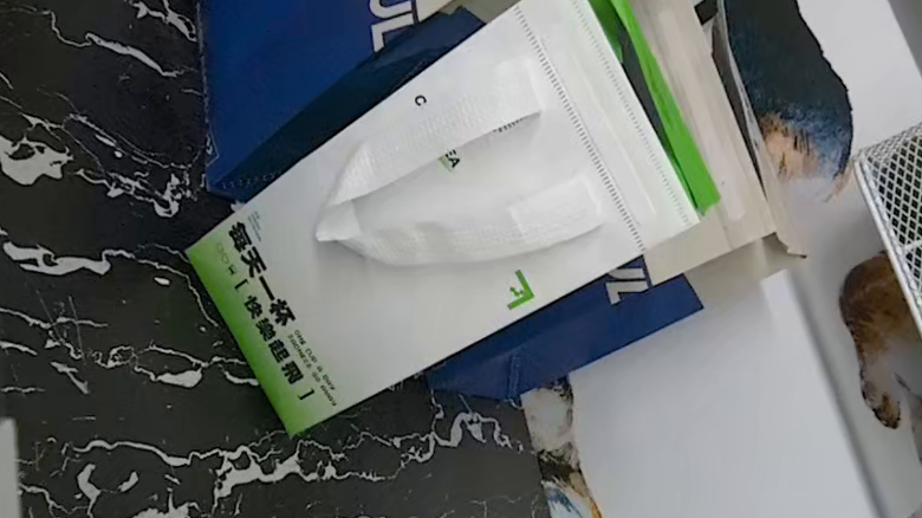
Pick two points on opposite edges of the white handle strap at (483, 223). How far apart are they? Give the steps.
Real size ≈ 12.6 cm
Endpoints: (342, 242), (605, 208)
Size in pixels = √((605 − 342)² + (242 − 208)²) = 265 px
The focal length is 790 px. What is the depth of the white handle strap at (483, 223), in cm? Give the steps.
Depth = focal length × real size ÷ size in pixels = 790 × 12.6 ÷ 265 = 37.6 cm
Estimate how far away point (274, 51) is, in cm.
46.2
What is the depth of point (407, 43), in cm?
42.8
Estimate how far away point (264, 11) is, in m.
0.47
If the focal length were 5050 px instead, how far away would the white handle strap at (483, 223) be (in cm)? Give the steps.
Depth = focal length × real size ÷ size in pixels = 5050 × 12.6 ÷ 265 = 240.1 cm
